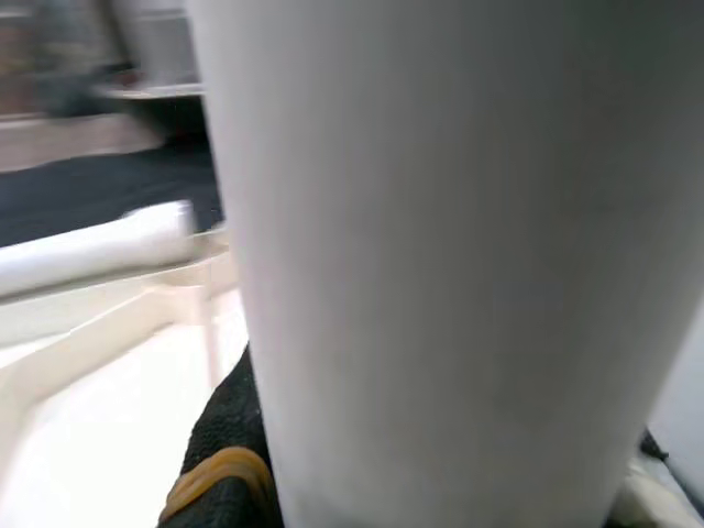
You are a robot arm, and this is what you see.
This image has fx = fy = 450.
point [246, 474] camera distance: 0.063 m
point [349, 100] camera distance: 0.043 m
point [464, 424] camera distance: 0.056 m
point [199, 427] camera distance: 0.065 m
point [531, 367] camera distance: 0.052 m
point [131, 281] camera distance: 0.319 m
